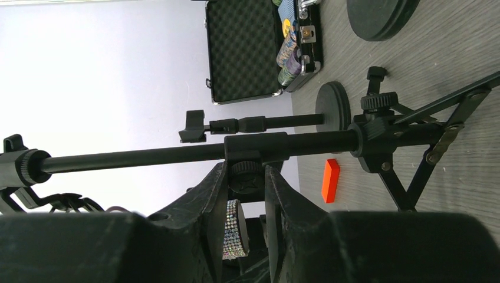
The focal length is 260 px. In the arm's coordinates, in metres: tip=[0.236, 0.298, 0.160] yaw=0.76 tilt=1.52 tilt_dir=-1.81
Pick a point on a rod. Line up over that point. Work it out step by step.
Rod: pixel (124, 159)
Going straight down, the gripper lands at: (489, 158)
Gap right in the image ~ -0.013 m
Gap up in the image ~ -0.033 m
Image right, in the arm's axes = (cos(yaw), sin(yaw)) = (cos(0.76), sin(0.76)) = (0.725, 0.689)
Image up, in the arm's axes = (-sin(yaw), cos(yaw)) = (-0.689, 0.725)
Move = gap right * image right + gap up * image up = -0.013 * (0.725, 0.689) + (-0.033) * (-0.689, 0.725) = (0.013, -0.033) m
Goal = tip + move = (0.236, 0.298) + (0.013, -0.033) = (0.249, 0.265) m
Distance to move = sqrt(0.013**2 + (-0.033)**2) = 0.035 m
Already lined up (within 0.02 m)? 0.035 >= 0.02, so no
